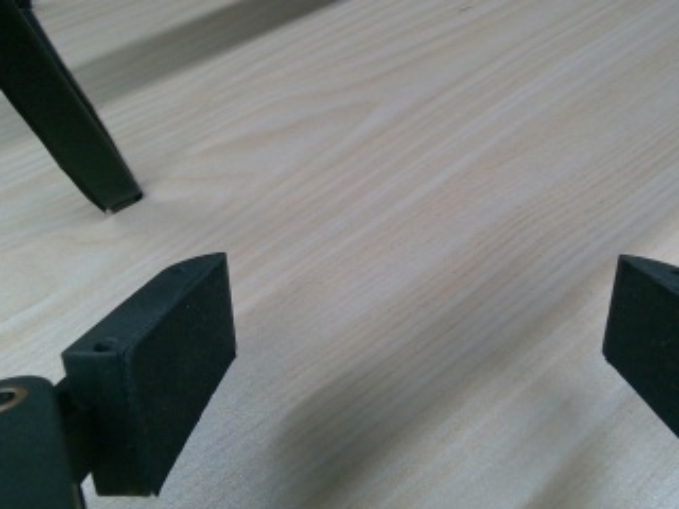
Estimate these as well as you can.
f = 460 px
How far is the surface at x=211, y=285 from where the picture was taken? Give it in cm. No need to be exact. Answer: 9 centimetres
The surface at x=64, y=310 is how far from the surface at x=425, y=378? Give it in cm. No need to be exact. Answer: 13 centimetres
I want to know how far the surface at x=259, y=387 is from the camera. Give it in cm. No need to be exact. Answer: 15 centimetres
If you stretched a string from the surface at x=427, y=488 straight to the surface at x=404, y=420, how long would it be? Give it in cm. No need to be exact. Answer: 2 centimetres
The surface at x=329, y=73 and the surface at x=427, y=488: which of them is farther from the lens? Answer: the surface at x=329, y=73
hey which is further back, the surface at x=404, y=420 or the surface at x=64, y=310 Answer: the surface at x=64, y=310
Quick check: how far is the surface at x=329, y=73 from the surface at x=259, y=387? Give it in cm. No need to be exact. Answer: 17 centimetres
